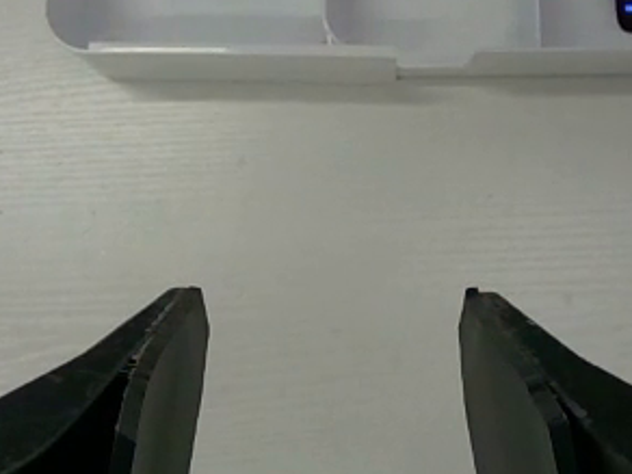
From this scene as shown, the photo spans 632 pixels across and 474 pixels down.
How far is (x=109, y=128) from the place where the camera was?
355mm

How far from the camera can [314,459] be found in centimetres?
34.0

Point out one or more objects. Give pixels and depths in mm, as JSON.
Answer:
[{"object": "white tray", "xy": [230, 61], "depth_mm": 322}]

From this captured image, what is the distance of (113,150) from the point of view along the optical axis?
354mm

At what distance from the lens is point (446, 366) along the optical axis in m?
0.338

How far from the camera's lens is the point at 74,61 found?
358 millimetres

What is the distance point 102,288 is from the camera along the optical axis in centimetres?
35.0

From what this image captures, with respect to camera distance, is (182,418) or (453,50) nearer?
(182,418)

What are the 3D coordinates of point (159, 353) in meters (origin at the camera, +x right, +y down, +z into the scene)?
(-0.021, 0.015, 0.114)

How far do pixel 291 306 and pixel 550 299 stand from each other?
0.103 m

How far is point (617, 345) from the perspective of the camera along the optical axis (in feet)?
1.096

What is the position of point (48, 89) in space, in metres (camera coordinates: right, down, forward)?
(-0.113, -0.062, 0.358)

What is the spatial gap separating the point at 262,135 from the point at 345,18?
0.193 feet

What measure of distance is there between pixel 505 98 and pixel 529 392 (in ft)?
0.867

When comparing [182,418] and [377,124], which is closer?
[182,418]

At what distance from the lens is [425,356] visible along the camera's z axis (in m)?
0.339

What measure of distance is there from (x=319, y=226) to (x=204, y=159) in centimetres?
5.5
